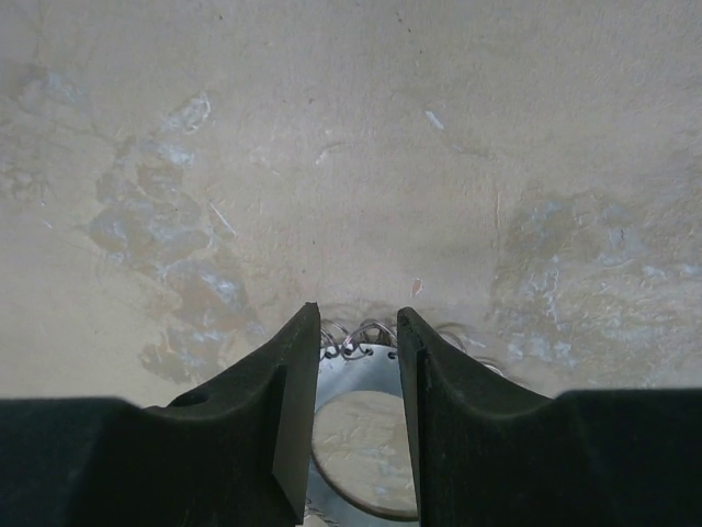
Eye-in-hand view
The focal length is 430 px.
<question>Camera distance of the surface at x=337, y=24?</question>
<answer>~17.3 cm</answer>
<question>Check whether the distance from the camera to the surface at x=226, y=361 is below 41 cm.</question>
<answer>yes</answer>
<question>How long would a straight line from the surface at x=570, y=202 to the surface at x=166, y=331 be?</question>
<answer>~22.6 cm</answer>
